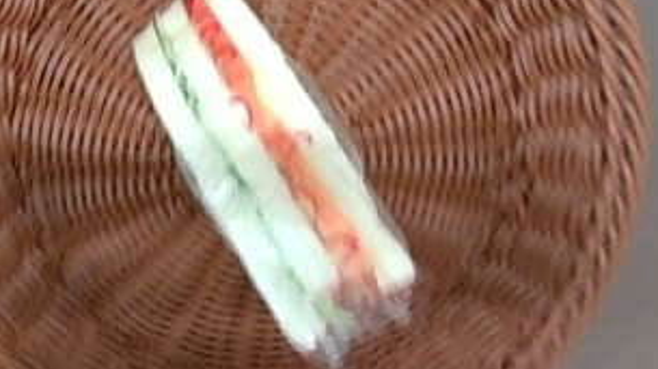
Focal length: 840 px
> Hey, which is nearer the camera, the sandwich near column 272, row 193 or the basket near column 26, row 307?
The sandwich is closer.
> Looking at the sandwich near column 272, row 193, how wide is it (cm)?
It measures about 5.2 cm.
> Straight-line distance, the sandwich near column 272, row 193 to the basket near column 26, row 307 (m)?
Roughly 0.144 m in a straight line.
